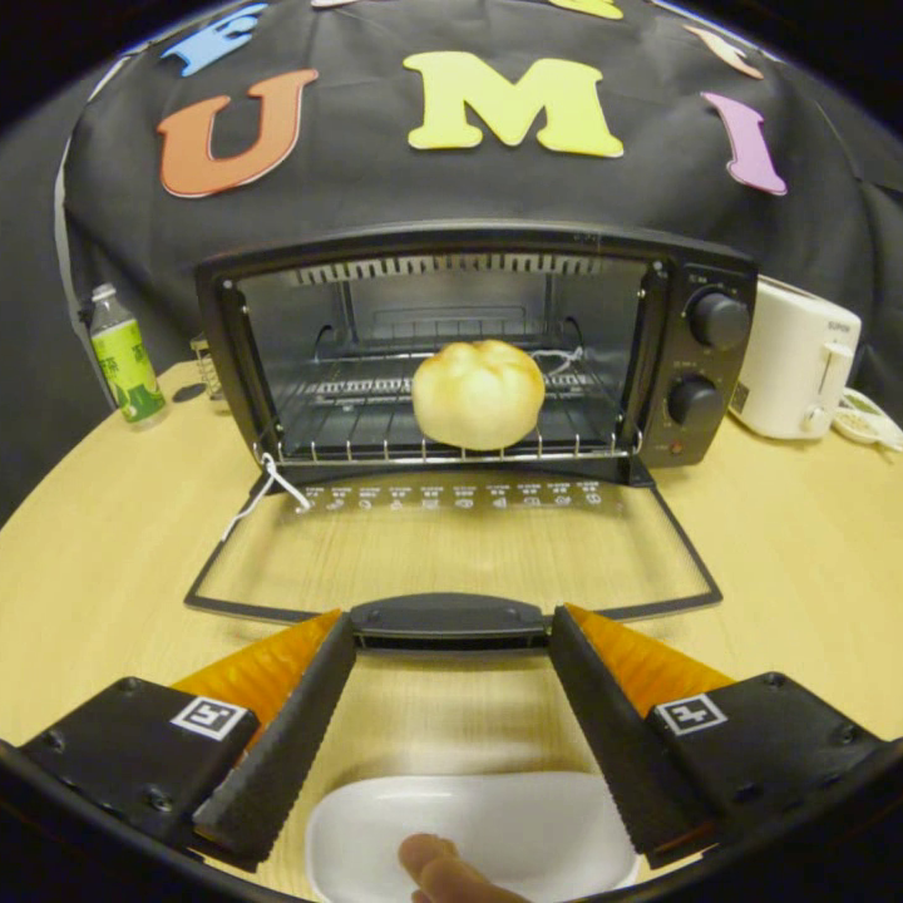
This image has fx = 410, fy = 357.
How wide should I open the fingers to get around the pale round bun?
69 mm

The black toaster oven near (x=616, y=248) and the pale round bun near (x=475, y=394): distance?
117 mm

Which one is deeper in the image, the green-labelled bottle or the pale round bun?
the green-labelled bottle

